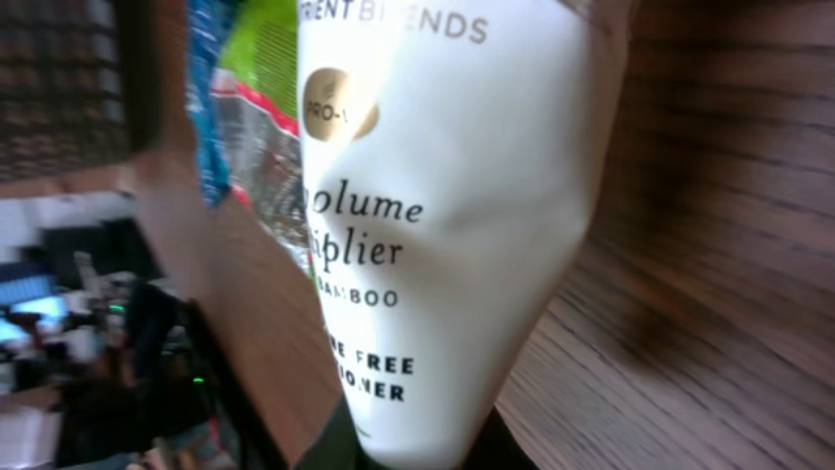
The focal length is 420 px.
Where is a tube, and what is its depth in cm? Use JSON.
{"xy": [459, 90], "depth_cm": 5.9}
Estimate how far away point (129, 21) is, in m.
0.47
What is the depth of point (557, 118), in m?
0.06
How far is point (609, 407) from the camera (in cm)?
14.6
